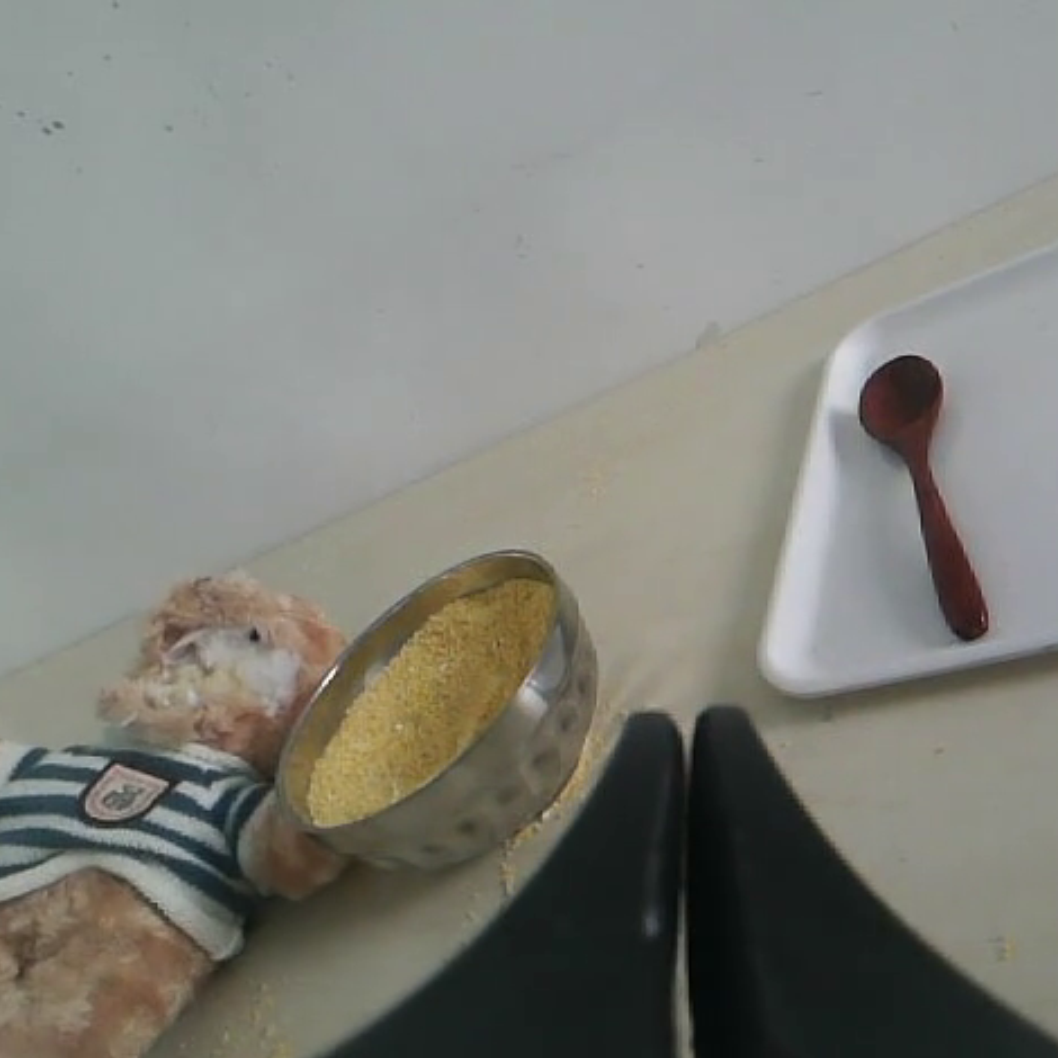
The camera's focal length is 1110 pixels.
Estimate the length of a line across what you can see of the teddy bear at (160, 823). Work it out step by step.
Real size ≈ 19.0 cm
Opposite edges: (160, 604), (160, 1032)
Size in the image = 1032 - 604 = 428 px
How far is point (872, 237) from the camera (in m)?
0.664
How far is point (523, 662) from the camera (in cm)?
45.8
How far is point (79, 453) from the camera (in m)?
0.835
